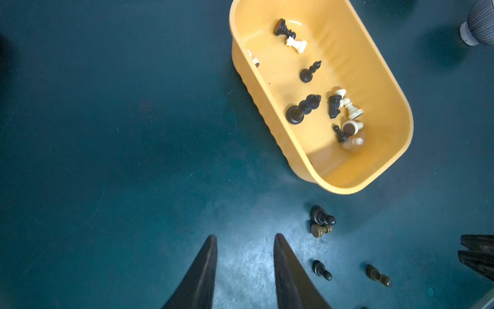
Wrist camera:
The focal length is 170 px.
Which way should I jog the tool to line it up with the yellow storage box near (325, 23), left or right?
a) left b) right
b
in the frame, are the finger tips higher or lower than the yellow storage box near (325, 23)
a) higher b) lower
b
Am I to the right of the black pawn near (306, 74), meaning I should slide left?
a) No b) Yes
a
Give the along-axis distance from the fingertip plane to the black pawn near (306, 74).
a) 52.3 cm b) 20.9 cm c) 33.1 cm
b
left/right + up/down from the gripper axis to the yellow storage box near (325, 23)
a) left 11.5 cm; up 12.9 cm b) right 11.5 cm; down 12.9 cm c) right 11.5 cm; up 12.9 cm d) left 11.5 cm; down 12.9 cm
c
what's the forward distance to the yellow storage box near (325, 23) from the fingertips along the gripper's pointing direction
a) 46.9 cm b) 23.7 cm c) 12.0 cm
b
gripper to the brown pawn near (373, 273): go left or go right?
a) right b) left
a
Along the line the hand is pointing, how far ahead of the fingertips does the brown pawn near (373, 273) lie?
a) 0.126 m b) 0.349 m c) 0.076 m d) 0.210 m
c
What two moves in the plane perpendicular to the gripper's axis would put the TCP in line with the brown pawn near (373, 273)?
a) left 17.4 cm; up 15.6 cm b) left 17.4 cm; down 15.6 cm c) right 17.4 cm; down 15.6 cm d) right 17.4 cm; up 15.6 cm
c
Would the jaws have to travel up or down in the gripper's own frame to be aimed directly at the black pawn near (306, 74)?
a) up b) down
a
